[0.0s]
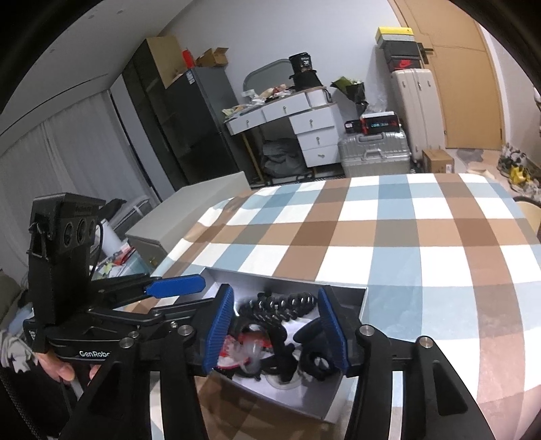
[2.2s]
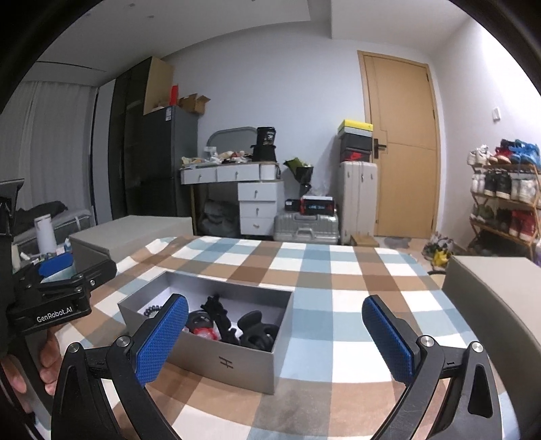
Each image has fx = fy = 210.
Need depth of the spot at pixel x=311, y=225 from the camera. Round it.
Looks like 5 feet.

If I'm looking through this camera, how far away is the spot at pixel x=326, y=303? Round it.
Maybe 1 foot.

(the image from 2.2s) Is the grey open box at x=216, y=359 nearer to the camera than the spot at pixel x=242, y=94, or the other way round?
The grey open box at x=216, y=359 sits closer.

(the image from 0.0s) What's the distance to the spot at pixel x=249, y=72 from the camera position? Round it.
It's roughly 5 feet from the lens.

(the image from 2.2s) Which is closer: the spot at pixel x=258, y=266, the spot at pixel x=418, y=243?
It looks like the spot at pixel x=258, y=266 is nearer.

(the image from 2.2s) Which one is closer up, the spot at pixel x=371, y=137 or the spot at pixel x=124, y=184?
The spot at pixel x=371, y=137 is the nearer one.

